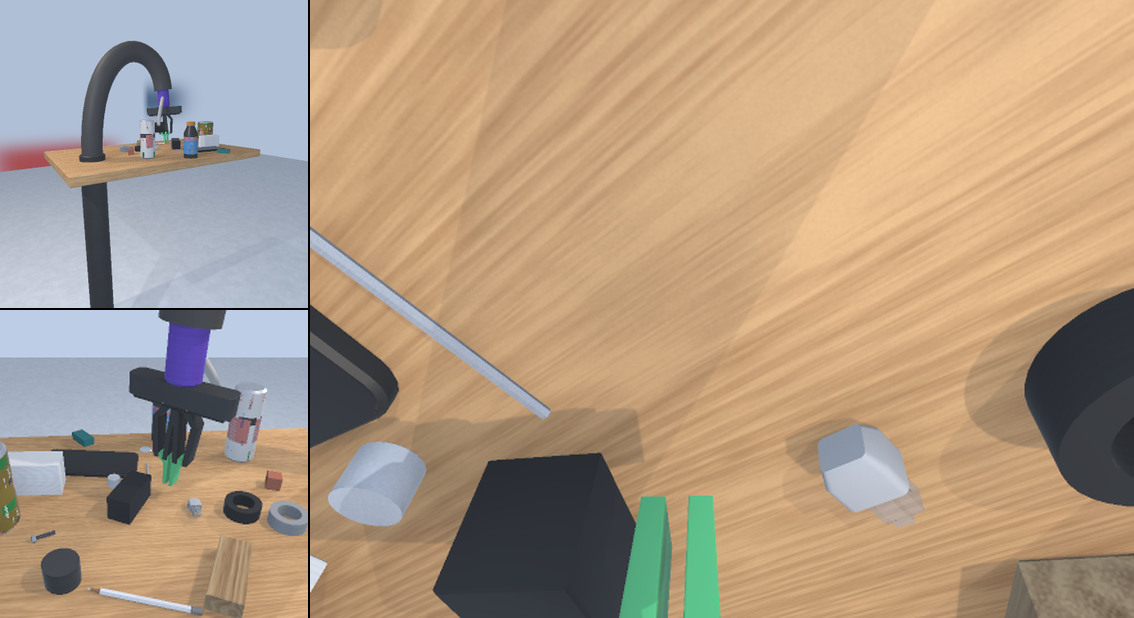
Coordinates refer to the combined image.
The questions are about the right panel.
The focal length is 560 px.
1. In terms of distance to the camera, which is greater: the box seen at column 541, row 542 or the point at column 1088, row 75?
box seen at column 541, row 542
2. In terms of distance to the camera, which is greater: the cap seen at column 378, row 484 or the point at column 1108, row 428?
cap seen at column 378, row 484
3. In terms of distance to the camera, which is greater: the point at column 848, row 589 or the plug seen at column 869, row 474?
point at column 848, row 589
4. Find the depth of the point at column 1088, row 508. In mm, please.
163
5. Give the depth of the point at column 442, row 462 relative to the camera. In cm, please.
16.3
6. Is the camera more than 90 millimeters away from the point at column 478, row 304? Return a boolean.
True
